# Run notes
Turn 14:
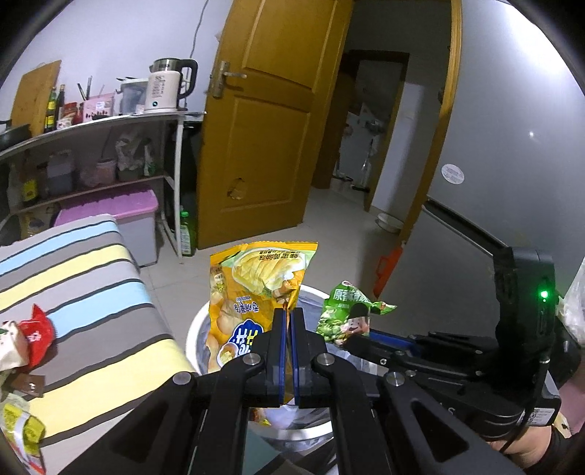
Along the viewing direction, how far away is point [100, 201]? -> 77.3 centimeters
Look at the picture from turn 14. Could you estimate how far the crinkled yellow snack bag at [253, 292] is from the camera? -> 13.3 centimeters
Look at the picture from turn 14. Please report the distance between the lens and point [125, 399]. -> 12.0 centimeters
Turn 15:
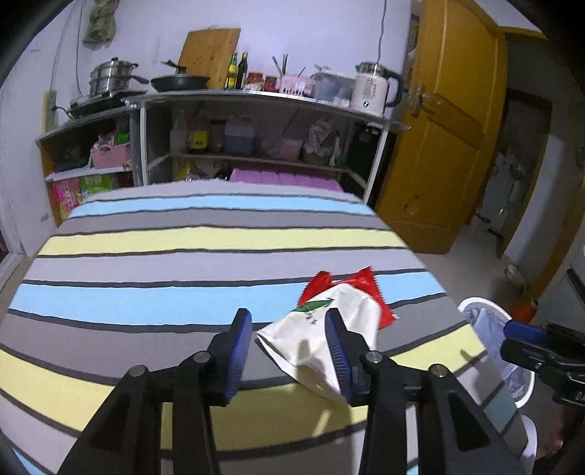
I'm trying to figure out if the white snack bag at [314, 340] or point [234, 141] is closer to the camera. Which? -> The white snack bag at [314, 340]
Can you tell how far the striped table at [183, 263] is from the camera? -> 22.4 centimeters
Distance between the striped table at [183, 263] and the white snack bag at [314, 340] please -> 16.0 centimeters
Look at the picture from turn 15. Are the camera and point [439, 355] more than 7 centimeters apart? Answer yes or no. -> Yes
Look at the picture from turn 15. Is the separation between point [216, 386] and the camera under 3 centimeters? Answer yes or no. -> No
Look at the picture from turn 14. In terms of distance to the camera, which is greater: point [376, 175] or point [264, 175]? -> Point [376, 175]
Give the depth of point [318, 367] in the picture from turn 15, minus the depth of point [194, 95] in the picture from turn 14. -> -84.7 centimeters
